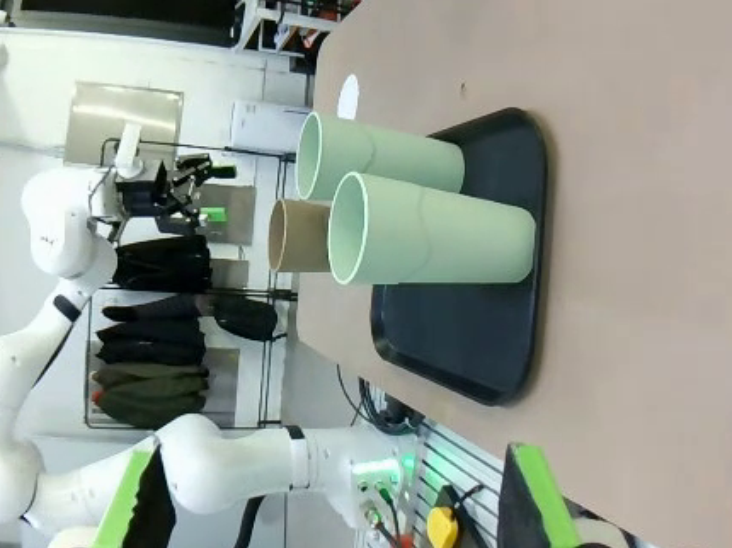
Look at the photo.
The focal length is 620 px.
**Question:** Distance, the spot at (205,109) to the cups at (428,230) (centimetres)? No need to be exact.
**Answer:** 406 cm

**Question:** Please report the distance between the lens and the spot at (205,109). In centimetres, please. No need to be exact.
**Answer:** 418 cm

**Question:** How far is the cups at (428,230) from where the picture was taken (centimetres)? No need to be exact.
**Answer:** 46 cm

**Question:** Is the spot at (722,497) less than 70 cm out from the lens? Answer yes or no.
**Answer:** Yes

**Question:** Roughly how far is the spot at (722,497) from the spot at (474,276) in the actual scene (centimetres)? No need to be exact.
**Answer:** 26 cm

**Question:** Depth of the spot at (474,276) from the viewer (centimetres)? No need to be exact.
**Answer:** 50 cm

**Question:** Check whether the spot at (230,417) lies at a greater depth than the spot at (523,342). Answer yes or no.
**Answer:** Yes

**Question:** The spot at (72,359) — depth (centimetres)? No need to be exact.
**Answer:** 387 cm

